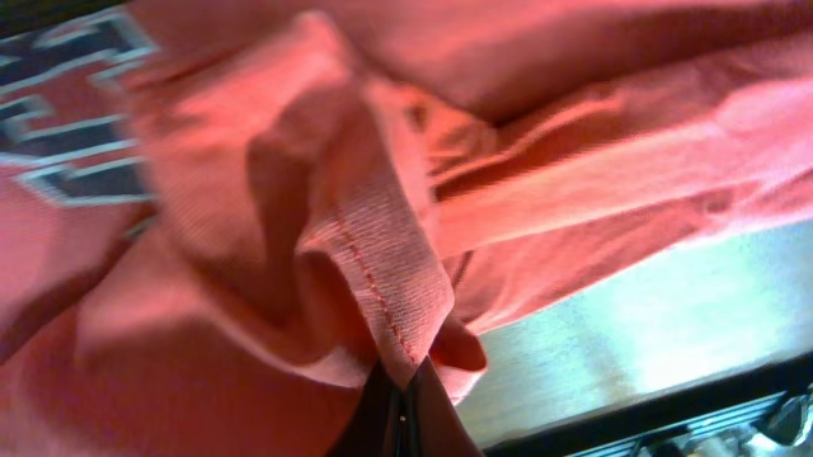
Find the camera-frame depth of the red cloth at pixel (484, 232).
Somewhere near 12.7 cm.
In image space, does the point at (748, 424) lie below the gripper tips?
Yes.
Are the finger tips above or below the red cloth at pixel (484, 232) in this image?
The finger tips appear below the red cloth at pixel (484, 232) in the image.
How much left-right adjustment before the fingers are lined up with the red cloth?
Probably 2.5 cm right.
